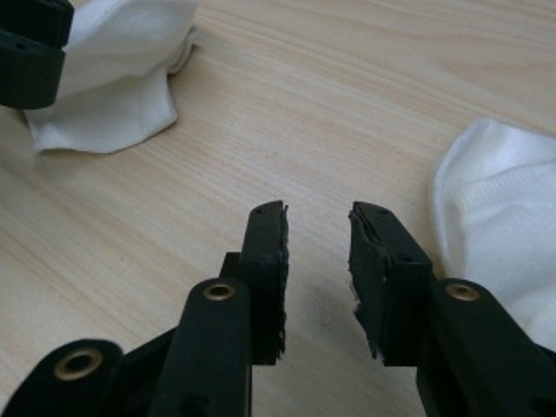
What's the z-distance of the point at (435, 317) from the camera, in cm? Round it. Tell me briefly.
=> Roughly 7 centimetres.
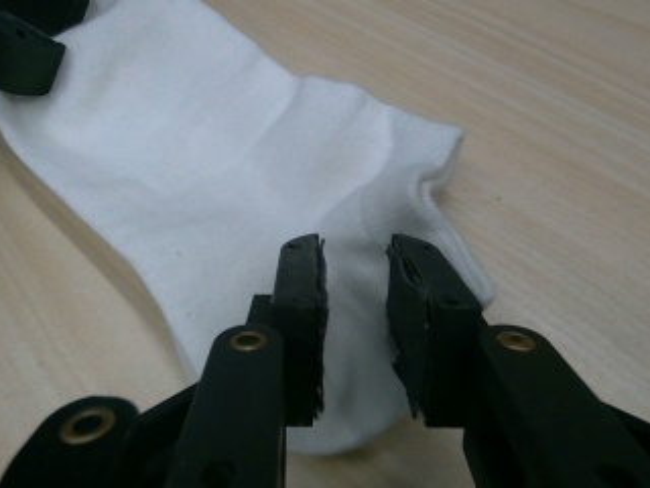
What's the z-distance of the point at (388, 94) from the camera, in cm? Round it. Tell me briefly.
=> Roughly 15 centimetres.
